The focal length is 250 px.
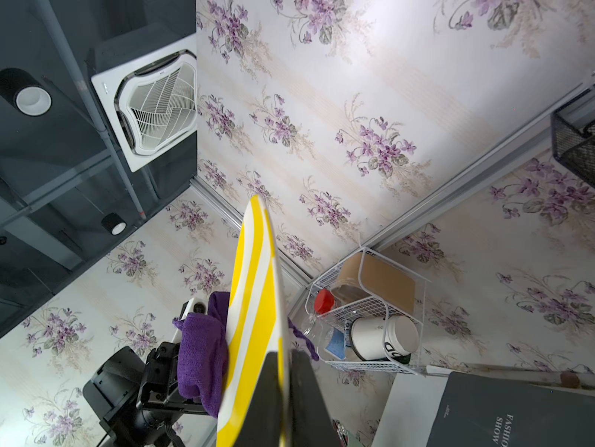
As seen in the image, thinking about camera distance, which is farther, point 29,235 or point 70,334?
point 29,235

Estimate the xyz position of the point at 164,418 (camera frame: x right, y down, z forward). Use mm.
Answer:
(-171, 232, 310)

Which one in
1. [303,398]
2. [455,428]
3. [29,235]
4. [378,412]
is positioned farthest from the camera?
[29,235]

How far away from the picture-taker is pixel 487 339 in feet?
1.90

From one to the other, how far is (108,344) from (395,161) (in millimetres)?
822

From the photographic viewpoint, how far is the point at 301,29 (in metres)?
0.40

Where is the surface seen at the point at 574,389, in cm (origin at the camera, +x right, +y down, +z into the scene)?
(47.1, 26.4, 46.0)

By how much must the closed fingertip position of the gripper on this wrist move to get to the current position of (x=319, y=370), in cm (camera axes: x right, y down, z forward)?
(7.5, 39.3, 72.7)

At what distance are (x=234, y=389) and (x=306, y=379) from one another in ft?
0.35

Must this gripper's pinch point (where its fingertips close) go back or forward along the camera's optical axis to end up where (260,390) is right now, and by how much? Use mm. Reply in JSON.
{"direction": "back", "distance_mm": 21}

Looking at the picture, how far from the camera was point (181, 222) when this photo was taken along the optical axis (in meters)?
0.84

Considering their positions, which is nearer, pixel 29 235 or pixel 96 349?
pixel 96 349

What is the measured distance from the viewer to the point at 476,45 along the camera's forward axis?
1.012 ft

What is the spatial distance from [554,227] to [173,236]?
2.930 ft

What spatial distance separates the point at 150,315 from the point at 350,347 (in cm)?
56.8

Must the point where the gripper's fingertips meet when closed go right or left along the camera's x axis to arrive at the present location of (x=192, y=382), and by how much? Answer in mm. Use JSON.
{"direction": "left", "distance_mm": 99}

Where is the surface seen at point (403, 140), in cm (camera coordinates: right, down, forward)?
(17.2, -12.7, 42.5)

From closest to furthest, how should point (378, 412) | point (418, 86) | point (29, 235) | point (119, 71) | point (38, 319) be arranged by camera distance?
1. point (418, 86)
2. point (38, 319)
3. point (378, 412)
4. point (119, 71)
5. point (29, 235)

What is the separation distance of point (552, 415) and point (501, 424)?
80mm

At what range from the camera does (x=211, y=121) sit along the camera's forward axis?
66.1cm

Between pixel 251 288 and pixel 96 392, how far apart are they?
1.128 ft

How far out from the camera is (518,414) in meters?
0.46

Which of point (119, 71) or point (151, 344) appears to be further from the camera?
point (119, 71)

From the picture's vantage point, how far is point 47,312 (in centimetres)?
62.3

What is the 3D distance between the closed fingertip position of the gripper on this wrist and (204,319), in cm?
20.8

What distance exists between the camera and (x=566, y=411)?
1.338 ft

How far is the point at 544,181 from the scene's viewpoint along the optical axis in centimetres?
35.6
